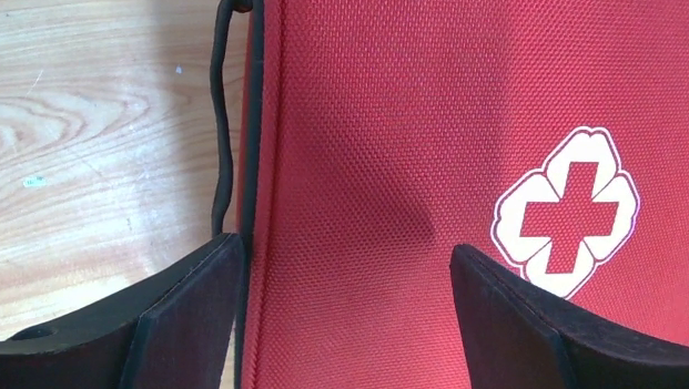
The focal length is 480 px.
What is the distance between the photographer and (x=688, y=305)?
0.205 m

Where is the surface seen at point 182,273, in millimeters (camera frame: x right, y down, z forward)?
(-36, 18, 107)

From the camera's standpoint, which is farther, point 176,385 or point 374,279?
point 374,279

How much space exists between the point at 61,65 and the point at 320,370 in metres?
0.168

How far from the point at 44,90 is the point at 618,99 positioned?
8.96 inches

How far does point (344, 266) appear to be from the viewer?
0.476 feet

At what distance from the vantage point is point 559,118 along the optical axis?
0.154 metres

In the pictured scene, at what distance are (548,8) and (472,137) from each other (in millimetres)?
45

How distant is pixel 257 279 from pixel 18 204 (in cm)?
14.7

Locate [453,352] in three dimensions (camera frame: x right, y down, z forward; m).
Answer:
(0.038, 0.055, 0.166)

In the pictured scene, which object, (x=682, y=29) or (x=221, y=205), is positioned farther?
(x=221, y=205)

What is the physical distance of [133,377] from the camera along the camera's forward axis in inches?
3.00

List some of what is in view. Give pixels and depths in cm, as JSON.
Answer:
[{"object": "white cross", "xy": [567, 213], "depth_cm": 16.6}]

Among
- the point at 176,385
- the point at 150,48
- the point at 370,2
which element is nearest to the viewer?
the point at 176,385

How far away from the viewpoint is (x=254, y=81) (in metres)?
0.129

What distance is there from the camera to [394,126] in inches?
5.38

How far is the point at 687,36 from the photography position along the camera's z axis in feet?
0.526

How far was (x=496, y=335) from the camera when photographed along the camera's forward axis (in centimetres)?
10.3
